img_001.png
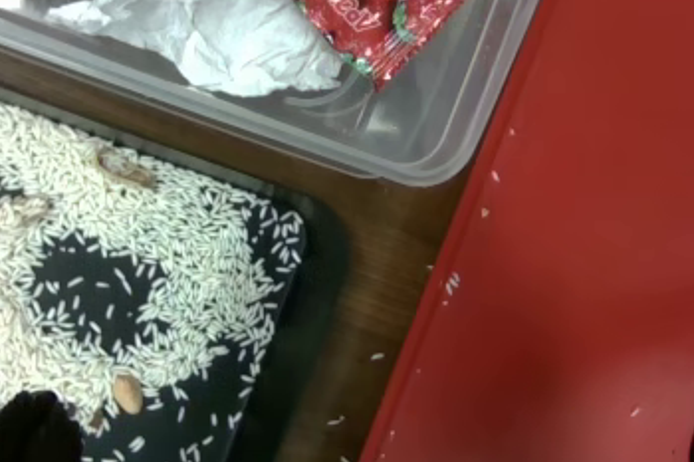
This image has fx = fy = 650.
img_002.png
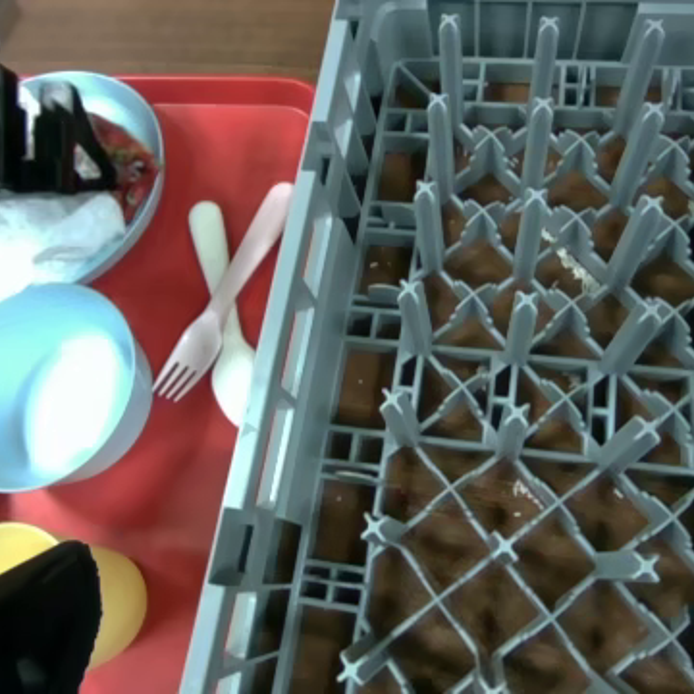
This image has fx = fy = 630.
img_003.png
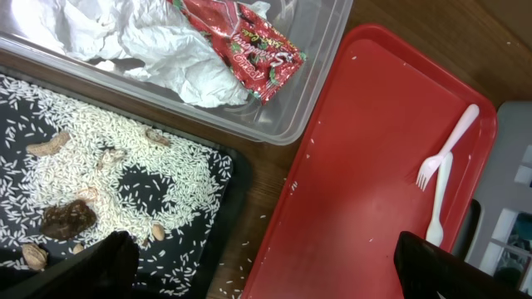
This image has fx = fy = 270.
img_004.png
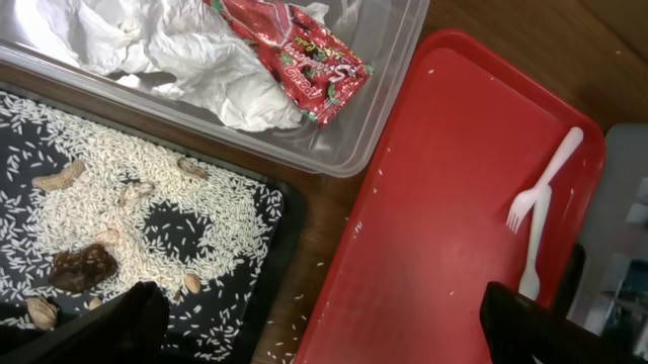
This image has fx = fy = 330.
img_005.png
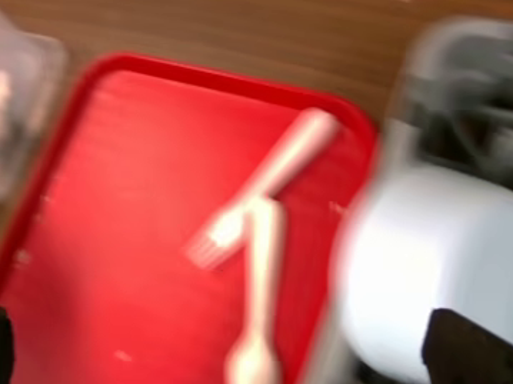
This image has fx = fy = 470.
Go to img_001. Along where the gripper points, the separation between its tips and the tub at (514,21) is 10 in.
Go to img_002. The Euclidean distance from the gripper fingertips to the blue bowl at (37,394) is 14 in.
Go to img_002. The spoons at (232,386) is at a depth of 14 in.
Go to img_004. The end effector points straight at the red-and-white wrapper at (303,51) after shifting 1 in to the left and 2 in up.
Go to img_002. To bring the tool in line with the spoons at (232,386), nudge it left.
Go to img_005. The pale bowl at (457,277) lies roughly 6 in from the fingertips.
